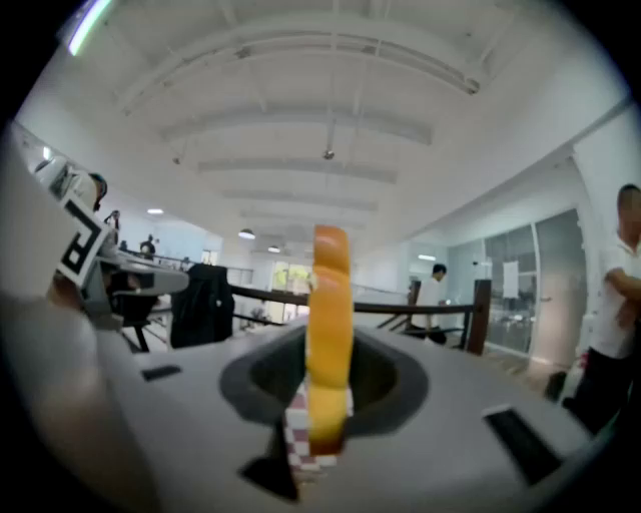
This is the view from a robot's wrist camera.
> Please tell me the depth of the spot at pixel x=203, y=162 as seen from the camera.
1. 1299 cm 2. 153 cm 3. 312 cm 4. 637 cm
3. 312 cm
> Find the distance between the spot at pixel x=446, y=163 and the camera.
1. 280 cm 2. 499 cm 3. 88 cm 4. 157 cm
4. 157 cm
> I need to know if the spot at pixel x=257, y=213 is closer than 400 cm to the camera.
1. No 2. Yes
1. No
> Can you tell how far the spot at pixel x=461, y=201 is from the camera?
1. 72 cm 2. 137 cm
2. 137 cm
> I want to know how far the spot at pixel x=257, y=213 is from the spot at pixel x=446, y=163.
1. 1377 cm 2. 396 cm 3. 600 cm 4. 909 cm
3. 600 cm
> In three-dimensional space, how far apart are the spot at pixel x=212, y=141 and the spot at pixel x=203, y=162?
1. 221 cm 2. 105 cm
2. 105 cm
